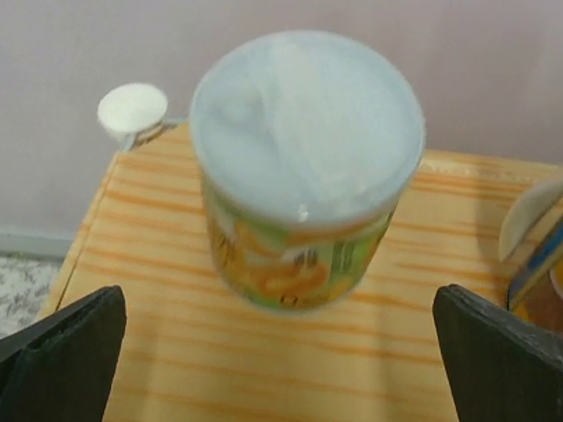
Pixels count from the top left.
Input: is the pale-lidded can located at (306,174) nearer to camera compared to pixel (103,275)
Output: Yes
